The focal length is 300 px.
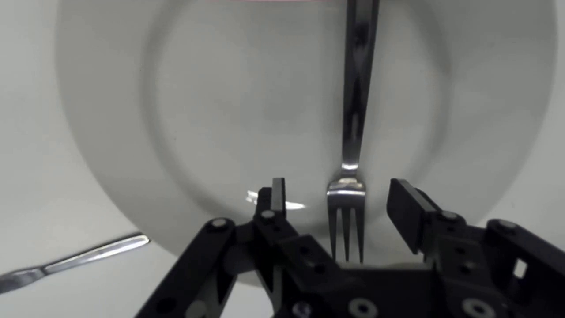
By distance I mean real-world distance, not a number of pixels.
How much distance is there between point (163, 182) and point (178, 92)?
6.3 cm

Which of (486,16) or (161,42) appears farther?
(161,42)

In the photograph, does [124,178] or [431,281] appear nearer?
[431,281]

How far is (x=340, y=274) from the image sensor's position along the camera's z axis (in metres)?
0.082

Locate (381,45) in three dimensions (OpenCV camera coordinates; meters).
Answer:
(0.055, -0.061, 0.161)

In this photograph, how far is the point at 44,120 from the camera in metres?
0.206

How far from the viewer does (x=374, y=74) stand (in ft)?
0.552

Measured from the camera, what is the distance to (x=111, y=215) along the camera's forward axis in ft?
0.781

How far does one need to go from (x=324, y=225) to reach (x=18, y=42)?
22.7 cm

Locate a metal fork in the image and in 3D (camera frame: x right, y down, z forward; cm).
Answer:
[356,88], at (4.2, -3.7, 16.1)

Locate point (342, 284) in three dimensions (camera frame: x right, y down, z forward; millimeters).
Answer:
(17, 33, 78)

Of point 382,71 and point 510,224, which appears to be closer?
point 510,224

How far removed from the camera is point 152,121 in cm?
19.1

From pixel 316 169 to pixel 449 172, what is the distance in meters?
0.080

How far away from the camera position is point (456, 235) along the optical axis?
0.111 meters

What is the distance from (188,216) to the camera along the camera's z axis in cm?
21.4

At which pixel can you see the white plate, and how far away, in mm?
(101,111), 181 mm

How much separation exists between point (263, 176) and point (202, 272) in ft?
0.379

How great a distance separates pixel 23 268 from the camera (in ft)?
0.902
